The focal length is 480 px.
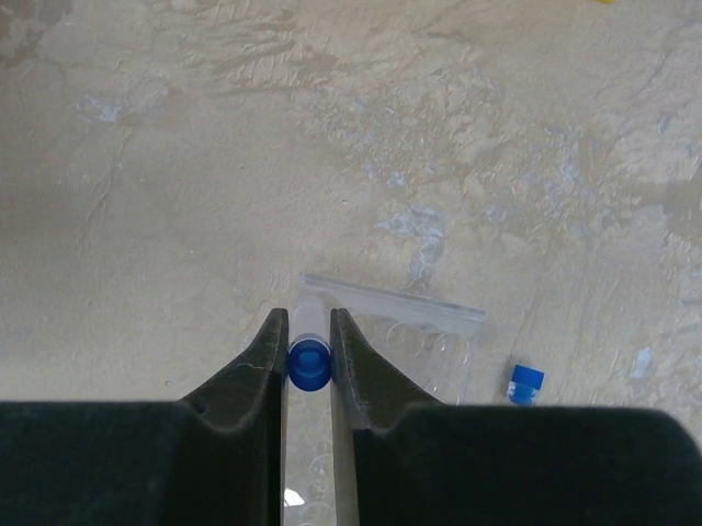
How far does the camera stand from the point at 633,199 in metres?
0.239

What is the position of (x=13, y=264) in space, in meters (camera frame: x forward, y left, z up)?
(0.206, 0.155, -0.001)

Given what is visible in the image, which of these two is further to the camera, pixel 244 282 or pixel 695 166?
pixel 695 166

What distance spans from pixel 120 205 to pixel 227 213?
0.050 metres

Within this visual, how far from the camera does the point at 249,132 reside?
22.2 centimetres

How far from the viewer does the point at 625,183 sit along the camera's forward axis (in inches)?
9.42

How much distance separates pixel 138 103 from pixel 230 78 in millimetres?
45

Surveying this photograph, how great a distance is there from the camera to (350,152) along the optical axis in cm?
22.6

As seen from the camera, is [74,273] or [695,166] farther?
[695,166]

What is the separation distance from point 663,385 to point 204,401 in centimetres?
23.6

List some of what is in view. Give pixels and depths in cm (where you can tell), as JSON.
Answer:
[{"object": "blue-capped vial", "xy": [309, 367], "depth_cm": 11.4}, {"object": "small clear packet", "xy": [423, 330]}]

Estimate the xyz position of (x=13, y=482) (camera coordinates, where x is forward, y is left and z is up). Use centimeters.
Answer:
(2.9, 2.2, -1.5)

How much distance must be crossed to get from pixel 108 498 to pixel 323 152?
8.15 inches

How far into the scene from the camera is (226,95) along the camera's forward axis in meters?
0.222

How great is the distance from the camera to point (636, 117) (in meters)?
0.242

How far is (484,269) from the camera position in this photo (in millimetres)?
229

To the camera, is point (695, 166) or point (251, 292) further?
point (695, 166)

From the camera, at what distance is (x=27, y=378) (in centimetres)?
20.3
